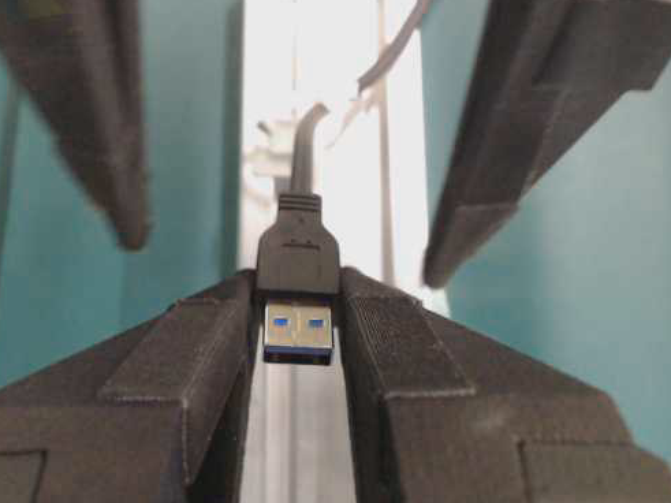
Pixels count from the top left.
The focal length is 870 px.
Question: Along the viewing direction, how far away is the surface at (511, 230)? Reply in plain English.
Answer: Depth: 30.1 centimetres.

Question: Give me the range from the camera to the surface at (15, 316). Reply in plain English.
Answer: It's roughly 29.9 centimetres from the lens.

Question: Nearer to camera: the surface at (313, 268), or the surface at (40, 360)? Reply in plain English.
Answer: The nearer one is the surface at (313, 268).

